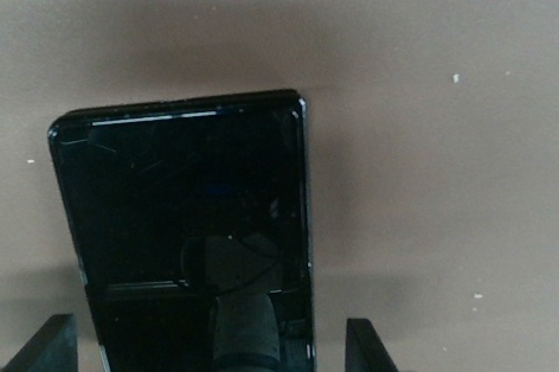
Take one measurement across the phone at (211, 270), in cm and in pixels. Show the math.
Physical size ≈ 6.9 cm
Edge pixels: (82, 276), (310, 266)
Size in pixels = √((310 − 82)² + (276 − 266)²) = 228 px
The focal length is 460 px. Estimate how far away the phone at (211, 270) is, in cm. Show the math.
Depth = focal length × physical size / size in pixels = 460 × 6.9 / 228 = 13.9 cm
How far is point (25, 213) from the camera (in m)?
0.14
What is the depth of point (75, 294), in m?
0.15
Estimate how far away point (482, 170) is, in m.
0.14
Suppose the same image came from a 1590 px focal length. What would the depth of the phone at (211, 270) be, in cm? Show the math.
Depth = focal length × physical size / size in pixels = 1590 × 6.9 / 228 = 48.1 cm
